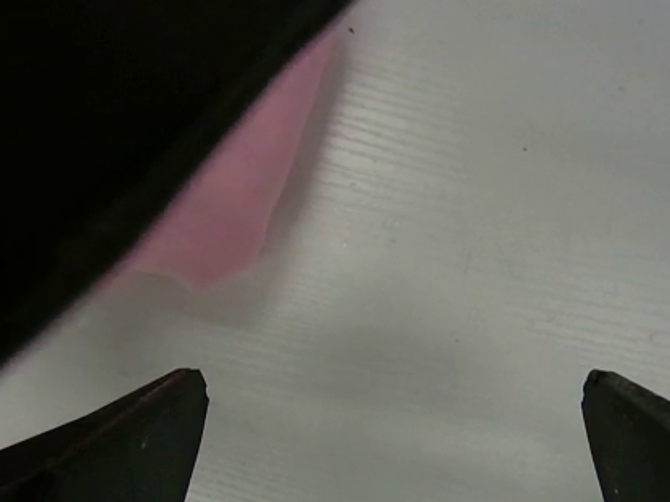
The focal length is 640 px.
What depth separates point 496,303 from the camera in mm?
224

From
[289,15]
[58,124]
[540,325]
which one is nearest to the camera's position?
[58,124]

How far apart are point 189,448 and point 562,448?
139 mm

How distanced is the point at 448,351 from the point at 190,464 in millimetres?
111

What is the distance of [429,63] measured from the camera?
23.6 centimetres

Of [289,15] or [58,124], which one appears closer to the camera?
[58,124]

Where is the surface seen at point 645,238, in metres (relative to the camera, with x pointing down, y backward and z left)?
(-0.005, -0.220, -0.112)

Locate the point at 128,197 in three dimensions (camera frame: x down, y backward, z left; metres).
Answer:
(-0.005, -0.064, 0.020)

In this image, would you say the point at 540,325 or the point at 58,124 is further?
the point at 540,325

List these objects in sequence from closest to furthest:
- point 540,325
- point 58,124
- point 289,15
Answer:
point 58,124
point 289,15
point 540,325

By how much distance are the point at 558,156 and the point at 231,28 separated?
175mm

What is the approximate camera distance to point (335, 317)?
0.231 meters

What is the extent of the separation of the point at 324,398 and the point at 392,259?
56 millimetres

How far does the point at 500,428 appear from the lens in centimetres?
22.0

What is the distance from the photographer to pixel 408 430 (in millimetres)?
223

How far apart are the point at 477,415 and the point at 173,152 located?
0.592 ft

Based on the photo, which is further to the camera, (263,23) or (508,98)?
(508,98)

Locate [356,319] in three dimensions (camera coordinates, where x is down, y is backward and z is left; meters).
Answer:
(0.025, -0.230, -0.008)

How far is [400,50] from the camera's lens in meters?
0.237

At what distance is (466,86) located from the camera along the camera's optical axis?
0.765ft

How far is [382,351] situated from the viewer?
22.7 cm

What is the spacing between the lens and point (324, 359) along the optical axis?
23.0 cm

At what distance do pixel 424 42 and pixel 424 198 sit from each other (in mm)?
58
